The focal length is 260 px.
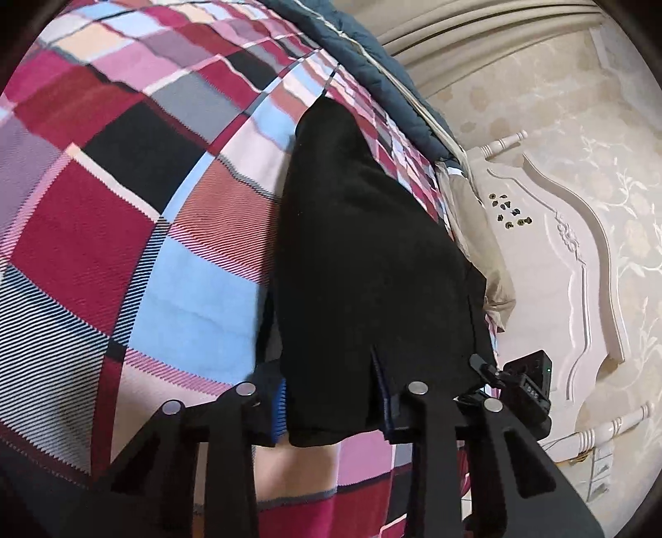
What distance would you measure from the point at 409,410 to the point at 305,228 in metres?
0.100

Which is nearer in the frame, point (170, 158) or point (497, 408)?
point (497, 408)

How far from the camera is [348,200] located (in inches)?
6.25

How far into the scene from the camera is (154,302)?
86 millimetres

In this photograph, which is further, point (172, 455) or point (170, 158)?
point (170, 158)

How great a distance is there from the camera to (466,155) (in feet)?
2.729

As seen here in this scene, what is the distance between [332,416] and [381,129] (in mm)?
565

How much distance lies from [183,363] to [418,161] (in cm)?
82.7

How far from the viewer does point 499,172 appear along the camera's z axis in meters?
1.058

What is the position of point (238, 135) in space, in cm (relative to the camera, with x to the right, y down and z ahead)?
(-6.6, -10.1, 15.3)

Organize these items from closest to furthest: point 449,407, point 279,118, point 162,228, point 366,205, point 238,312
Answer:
point 449,407, point 162,228, point 238,312, point 366,205, point 279,118

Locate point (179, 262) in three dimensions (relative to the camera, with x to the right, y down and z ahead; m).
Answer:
(-0.069, -0.007, 0.101)

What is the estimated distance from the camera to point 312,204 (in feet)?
0.465

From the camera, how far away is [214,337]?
0.105 meters

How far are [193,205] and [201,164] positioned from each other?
0.030m

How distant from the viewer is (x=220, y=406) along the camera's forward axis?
68 millimetres

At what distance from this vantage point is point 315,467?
0.117 m

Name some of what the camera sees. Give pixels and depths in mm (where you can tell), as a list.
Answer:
- white headboard (571, 265)
- black pants (364, 265): 142 mm
- bed (82, 249)
